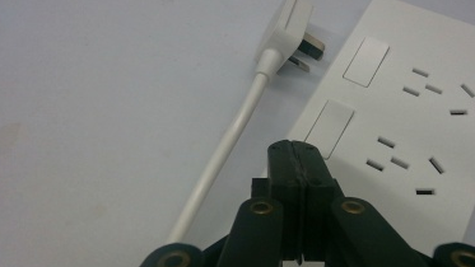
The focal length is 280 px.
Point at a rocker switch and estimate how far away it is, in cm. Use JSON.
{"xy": [327, 125], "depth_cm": 13.3}
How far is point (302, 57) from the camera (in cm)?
17.8
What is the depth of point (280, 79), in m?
0.17
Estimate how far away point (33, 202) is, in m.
0.16
